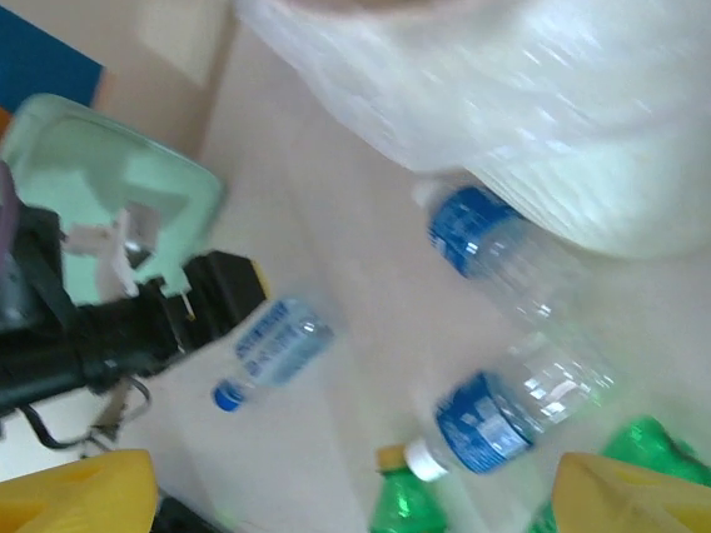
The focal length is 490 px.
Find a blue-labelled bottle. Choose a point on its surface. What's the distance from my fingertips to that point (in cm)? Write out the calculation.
Where the fingertips would meet: pixel (355, 476), depth ~ 9.4 cm
Blue-labelled bottle: pixel (291, 334), depth ~ 45.5 cm
Forward = object depth - fingertip depth = 45.5 - 9.4 = 36.1 cm
Right of the fingertips ~ -5.4 cm
Down from the fingertips ~ -0.2 cm
Distance = sqrt(forward**2 + right**2 + down**2) = sqrt(36.1**2 + (-5.4)**2 + (-0.2)**2) = 36.5 cm
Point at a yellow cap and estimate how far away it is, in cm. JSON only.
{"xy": [391, 456], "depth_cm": 38.2}
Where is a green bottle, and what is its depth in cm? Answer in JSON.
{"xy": [407, 526], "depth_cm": 35.2}
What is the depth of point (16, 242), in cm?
26.2
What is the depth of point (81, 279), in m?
0.549
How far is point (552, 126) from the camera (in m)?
0.140
